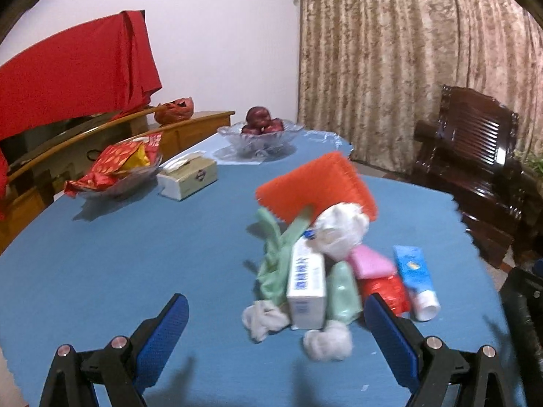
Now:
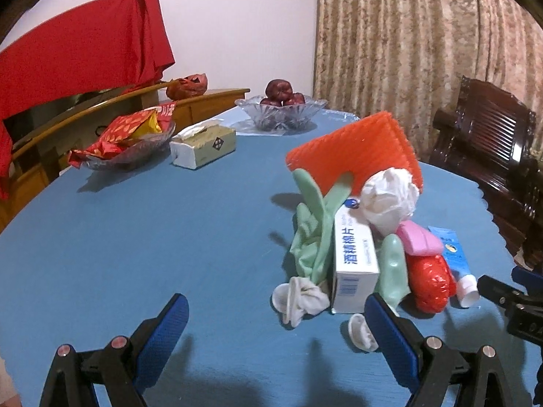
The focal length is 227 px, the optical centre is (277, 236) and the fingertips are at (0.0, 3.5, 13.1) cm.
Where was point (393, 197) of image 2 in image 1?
[338, 230]
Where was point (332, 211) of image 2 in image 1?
[291, 243]
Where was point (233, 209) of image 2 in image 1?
[213, 239]
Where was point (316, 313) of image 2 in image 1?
[278, 329]
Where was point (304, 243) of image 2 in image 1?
[269, 271]
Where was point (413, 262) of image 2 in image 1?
[365, 283]
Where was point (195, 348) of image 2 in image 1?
[177, 360]
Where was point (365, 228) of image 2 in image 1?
[318, 257]
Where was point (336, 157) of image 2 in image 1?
[296, 193]
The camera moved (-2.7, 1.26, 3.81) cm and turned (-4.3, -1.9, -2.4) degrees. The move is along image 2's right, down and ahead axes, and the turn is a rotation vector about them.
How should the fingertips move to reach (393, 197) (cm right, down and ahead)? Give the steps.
Match in image 1: (338, 230)
Lens distortion: too large to triangulate
Depth: about 15.5 cm
Right of the camera: about 8.8 cm
Down from the camera: about -3.0 cm
From the fingertips = (right, down, depth) - fingertips = (8.8, -3.0, 15.5) - (0.0, 3.5, 13.1) = (8.8, -6.5, 2.4) cm
Between the fingers? no
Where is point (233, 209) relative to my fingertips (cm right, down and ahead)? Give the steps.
Match in image 1: (213, 239)
Lens distortion: too large to triangulate
Depth: about 30.3 cm
Right of the camera = (x - centre x) * depth / focal length = (233 - 277) * 30.3 / 227 = -5.9 cm
Down from the camera = (y - centre y) * depth / focal length = (209 - 236) * 30.3 / 227 = -3.6 cm
From the fingertips = (right, down, depth) - fingertips = (-5.9, -3.6, 30.3) - (0.0, 3.5, 13.1) = (-5.9, -7.1, 17.2) cm
Between the fingers? no
